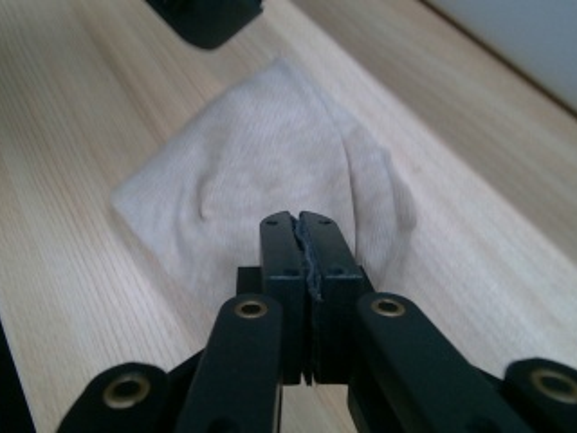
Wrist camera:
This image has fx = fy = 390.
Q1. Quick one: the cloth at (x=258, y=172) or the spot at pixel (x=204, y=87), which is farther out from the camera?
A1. the spot at pixel (x=204, y=87)

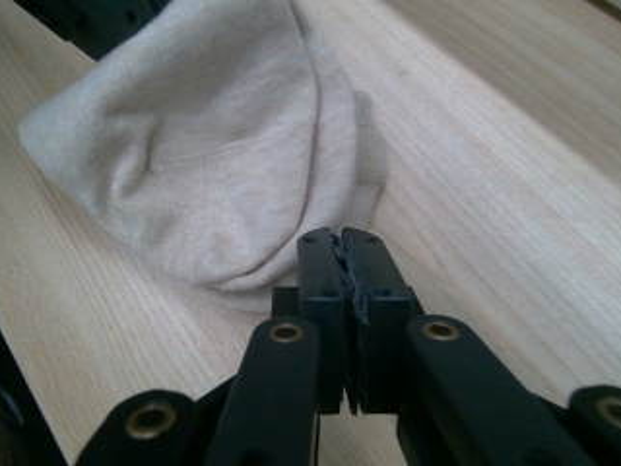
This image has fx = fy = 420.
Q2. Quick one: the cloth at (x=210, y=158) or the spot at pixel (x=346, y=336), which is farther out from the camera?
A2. the cloth at (x=210, y=158)

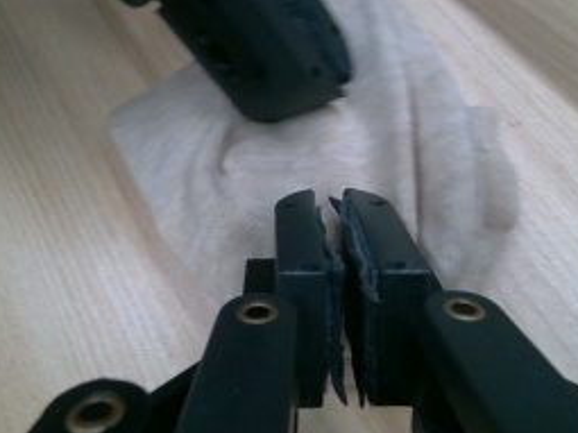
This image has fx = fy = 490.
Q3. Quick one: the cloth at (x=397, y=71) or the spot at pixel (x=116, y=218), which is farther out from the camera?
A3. the spot at pixel (x=116, y=218)

